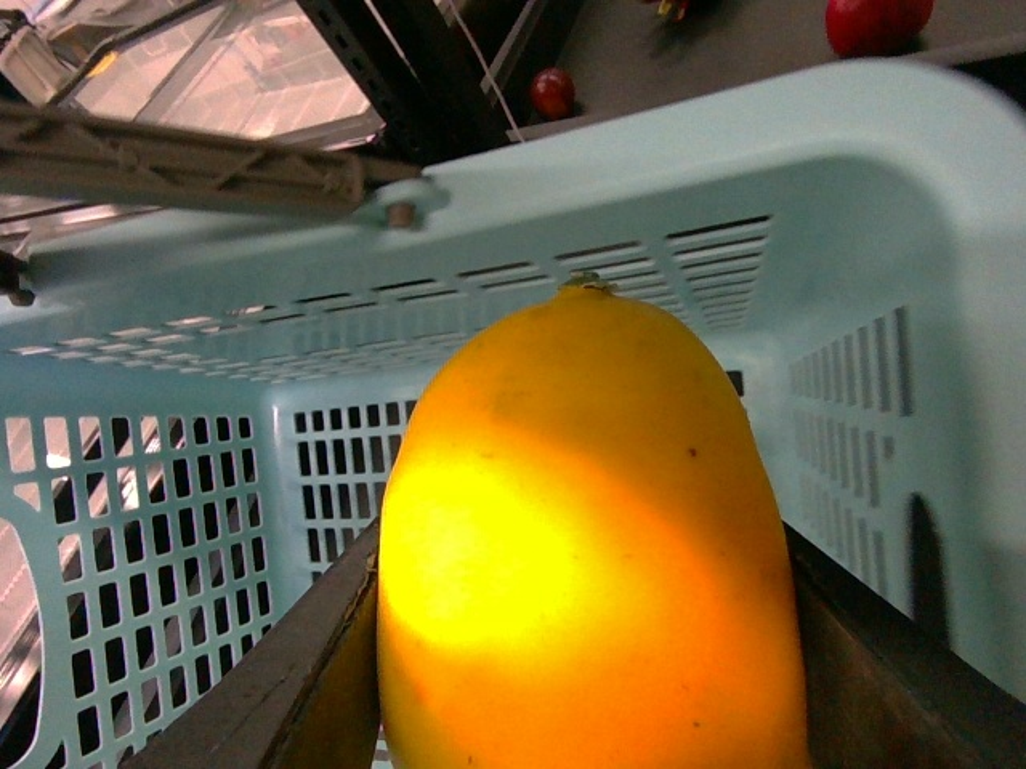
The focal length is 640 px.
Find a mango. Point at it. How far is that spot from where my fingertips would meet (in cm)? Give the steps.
Where the fingertips would meet: at (563, 535), depth ≈ 10.0 cm
Mango: at (587, 529), depth ≈ 6.9 cm
Forward = object depth − fingertip depth = 6.9 − 10.0 = -3.1 cm
Right of the fingertips ≈ 0.0 cm
Down from the fingertips ≈ -0.8 cm
Total distance = √(forward² + right² + down²) = √((-3.1)² + 0.0² + (-0.8)²) = 3.2 cm
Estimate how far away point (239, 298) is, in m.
0.195
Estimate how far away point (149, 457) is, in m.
0.318
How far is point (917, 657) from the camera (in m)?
0.063
